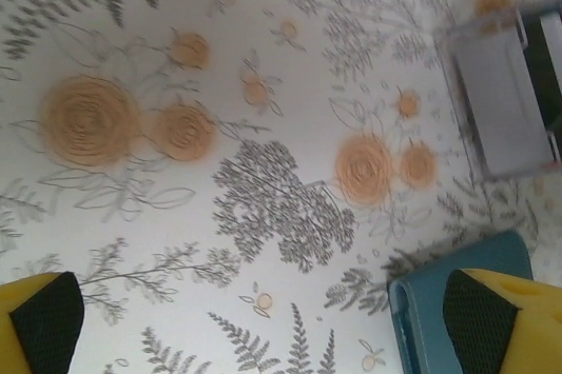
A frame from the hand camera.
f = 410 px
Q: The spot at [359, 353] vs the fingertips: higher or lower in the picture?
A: lower
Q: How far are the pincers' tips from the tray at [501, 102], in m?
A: 0.228
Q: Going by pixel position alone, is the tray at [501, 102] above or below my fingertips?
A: above
